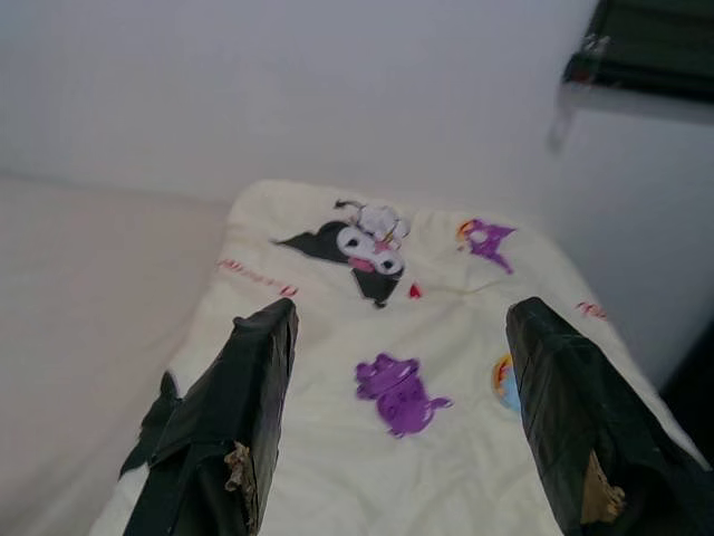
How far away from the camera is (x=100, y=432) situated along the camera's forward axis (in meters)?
0.451

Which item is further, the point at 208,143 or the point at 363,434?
the point at 208,143

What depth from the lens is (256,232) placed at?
2.340 feet

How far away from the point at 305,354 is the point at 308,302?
87mm

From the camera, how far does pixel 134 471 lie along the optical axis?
385mm

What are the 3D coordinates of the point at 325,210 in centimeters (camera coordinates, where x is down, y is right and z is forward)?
(-9.0, -5.2, 76.9)

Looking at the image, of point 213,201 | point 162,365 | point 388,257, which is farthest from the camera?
point 213,201

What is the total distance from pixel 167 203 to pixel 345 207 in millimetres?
352

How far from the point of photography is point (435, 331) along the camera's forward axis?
0.595 m

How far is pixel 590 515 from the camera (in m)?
0.068

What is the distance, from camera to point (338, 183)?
2.768 ft

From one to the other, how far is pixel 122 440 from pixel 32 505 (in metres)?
0.081

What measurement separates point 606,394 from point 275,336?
0.057m

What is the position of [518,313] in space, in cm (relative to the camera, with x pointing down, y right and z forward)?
(1.1, 3.6, 10.1)

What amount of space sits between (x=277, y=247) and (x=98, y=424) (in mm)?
325

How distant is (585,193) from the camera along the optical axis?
2.756 ft

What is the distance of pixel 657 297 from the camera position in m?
0.937

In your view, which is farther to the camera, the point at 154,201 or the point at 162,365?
the point at 154,201

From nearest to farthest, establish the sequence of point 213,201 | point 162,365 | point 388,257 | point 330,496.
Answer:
point 330,496
point 162,365
point 388,257
point 213,201

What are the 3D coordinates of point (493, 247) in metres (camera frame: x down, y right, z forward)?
(-0.028, 0.238, 0.780)

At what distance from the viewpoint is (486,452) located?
0.458 m

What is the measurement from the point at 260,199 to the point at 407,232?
0.261 m

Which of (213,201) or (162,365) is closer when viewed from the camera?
(162,365)
